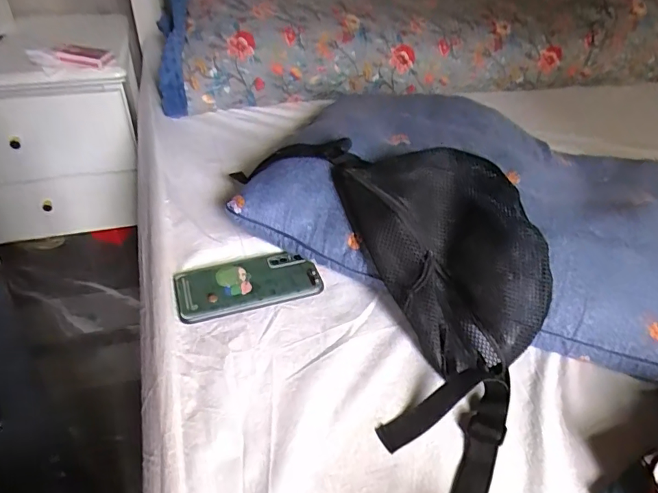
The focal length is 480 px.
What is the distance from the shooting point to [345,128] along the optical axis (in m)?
0.644

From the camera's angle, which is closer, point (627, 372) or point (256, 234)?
point (627, 372)

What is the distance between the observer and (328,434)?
43.2cm

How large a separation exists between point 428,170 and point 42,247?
0.991 metres

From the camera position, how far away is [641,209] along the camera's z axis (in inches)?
22.19

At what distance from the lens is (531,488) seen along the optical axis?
403mm

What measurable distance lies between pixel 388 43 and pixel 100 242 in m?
0.778

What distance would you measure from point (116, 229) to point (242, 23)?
55.8 centimetres

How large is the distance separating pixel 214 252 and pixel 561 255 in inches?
15.46

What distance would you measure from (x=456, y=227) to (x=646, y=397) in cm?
24.6

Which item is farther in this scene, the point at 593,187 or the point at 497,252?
the point at 593,187

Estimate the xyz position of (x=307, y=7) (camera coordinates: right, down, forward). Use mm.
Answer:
(-40, -439, 892)

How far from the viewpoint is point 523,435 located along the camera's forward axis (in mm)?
437

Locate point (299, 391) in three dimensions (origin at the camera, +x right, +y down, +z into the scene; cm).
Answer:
(-2.8, 13.8, 46.2)

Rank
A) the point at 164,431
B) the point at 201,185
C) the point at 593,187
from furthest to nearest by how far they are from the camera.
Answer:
1. the point at 201,185
2. the point at 593,187
3. the point at 164,431

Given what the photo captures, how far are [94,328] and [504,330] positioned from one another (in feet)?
2.986

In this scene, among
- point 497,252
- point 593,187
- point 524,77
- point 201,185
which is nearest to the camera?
point 497,252

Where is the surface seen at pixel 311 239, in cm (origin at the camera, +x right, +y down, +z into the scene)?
(-2.0, -0.8, 55.7)

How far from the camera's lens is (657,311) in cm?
47.2

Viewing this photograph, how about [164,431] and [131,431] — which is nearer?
[164,431]

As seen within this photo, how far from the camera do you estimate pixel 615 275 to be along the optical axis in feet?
1.614

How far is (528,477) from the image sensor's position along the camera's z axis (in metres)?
0.409

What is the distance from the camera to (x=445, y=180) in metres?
0.527
